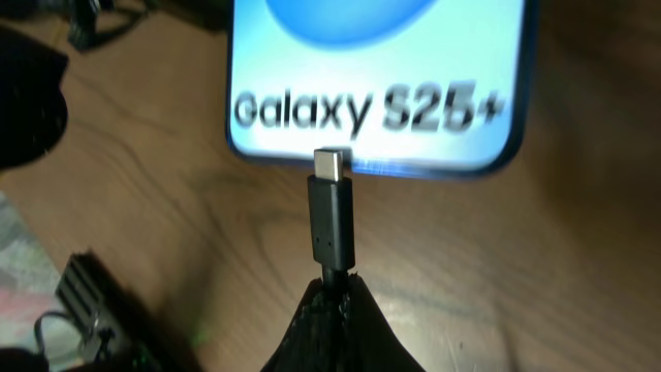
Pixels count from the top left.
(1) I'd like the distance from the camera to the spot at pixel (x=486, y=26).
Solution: About 0.063 meters.
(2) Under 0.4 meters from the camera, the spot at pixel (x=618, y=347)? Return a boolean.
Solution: True
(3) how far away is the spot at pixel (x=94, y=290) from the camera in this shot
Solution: 0.396 meters from the camera.
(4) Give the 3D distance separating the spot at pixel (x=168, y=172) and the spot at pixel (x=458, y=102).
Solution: Straight line: 0.390 meters.
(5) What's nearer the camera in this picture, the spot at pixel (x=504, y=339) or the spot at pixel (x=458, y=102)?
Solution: The spot at pixel (x=458, y=102) is nearer.
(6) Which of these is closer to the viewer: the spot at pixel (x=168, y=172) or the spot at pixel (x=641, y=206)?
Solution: the spot at pixel (x=641, y=206)
